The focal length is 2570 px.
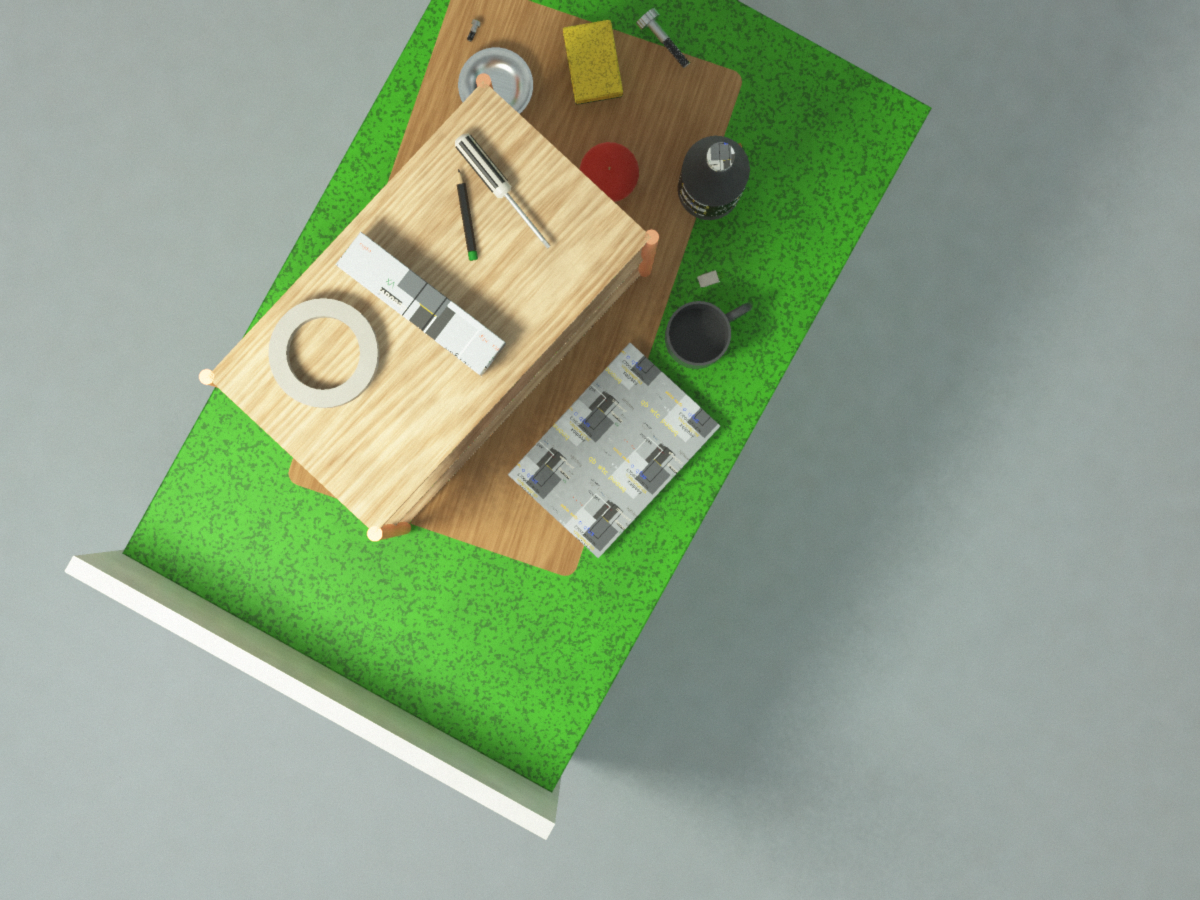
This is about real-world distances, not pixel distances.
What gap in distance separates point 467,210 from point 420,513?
20.83 inches

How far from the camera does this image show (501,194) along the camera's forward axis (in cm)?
265.1

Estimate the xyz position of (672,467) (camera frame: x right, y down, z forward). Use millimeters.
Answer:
(86, 21, 3045)

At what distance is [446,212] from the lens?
2668mm

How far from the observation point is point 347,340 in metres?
2.67

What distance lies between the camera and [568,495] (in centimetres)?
304.5

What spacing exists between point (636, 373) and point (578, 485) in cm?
15.0

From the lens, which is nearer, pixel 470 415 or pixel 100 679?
pixel 470 415

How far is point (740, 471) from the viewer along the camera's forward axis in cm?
374.3

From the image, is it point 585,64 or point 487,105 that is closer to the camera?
point 487,105

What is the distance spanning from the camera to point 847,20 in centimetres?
375.4

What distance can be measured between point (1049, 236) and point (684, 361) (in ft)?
3.16

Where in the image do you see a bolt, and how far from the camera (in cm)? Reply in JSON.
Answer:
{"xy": [662, 35], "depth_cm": 305.9}

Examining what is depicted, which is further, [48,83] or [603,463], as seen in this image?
[48,83]

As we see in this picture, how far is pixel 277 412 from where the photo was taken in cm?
266.5

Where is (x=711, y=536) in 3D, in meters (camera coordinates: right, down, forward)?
(0.163, 0.126, 3.742)

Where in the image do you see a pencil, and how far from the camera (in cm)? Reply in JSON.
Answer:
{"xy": [466, 218], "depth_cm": 265.9}

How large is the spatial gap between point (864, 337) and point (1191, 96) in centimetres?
59.4

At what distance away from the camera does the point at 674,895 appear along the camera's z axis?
373.3 cm
